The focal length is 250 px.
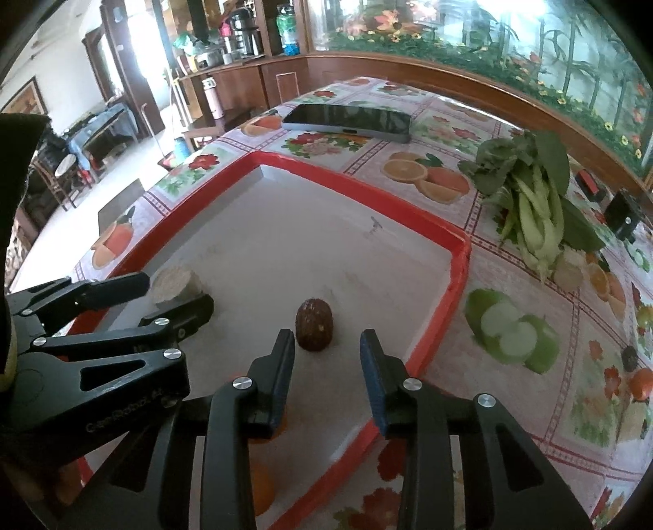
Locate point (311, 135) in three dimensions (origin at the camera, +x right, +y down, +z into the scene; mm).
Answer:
(-15, -164, 270)

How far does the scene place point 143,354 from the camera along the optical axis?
69mm

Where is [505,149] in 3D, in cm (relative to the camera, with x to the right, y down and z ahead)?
(19.3, -13.1, 19.3)

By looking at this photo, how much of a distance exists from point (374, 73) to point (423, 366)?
117.5 cm

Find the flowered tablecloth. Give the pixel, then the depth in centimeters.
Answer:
[510, 326], 12.8 centimeters

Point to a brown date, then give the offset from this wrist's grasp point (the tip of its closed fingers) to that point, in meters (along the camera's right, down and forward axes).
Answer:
(313, 329), offset (-0.007, -0.007, -0.003)

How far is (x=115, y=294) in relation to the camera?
12.3cm

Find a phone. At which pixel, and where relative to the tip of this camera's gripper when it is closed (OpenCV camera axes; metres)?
[347, 121], offset (0.027, -0.221, 0.138)

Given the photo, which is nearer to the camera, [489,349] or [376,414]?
[376,414]

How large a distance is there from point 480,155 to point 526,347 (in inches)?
8.21

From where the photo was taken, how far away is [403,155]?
235 millimetres

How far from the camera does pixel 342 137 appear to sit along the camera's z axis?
0.859 ft

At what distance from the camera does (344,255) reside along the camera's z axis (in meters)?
0.167

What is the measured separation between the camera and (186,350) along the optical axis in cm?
13.7

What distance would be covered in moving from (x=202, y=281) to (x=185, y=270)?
2.8 cm

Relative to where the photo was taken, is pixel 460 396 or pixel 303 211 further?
pixel 303 211

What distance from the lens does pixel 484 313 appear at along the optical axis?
0.447 ft

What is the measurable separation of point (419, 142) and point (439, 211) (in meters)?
0.121

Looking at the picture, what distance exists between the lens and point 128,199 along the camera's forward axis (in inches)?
28.98

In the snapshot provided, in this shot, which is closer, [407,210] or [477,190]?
[407,210]
